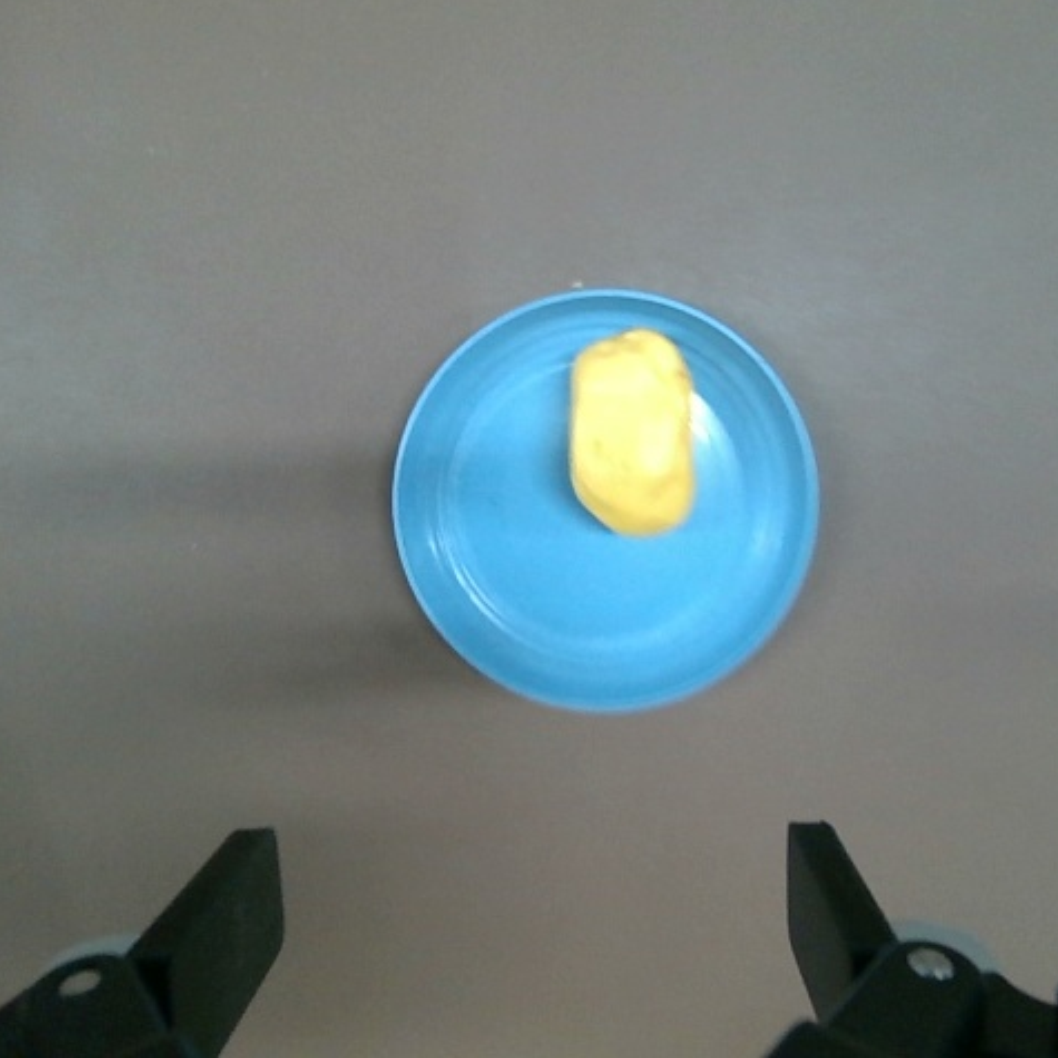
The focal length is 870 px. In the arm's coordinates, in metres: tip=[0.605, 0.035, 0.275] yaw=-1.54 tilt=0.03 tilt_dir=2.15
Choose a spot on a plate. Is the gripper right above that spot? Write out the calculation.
Plate: at (578, 613)
Going straight down, the gripper lands at: (576, 580)
Offset right in the picture ~ 0.001 m
Offset up in the picture ~ -0.016 m
Picture right, in the arm's axes = (cos(yaw), sin(yaw)) = (cos(-1.54), sin(-1.54)) = (0.031, -1.000)
Picture up, in the arm's axes = (-sin(yaw), cos(yaw)) = (1.000, 0.031)
Move = offset right * picture right + offset up * picture up = 0.001 * (0.031, -1.000) + (-0.016) * (1.000, 0.031) = (-0.016, -0.001) m
Goal = tip + move = (0.605, 0.035) + (-0.016, -0.001) = (0.589, 0.034) m
Length of the move = sqrt((-0.016)**2 + (-0.001)**2) = 0.016 m
Lined up (within 0.02 m)? 0.016 < 0.02, so yes
